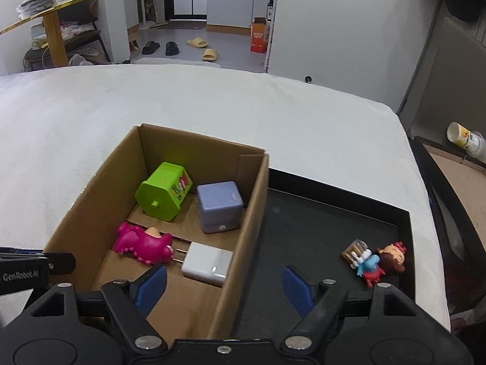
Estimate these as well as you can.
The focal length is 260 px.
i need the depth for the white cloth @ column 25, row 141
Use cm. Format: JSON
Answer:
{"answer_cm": 40.3}
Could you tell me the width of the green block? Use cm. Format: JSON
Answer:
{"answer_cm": 4.6}
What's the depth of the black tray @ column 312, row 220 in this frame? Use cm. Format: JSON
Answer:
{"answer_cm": 30.8}
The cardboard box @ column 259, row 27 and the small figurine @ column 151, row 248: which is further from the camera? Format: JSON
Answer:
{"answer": "cardboard box"}
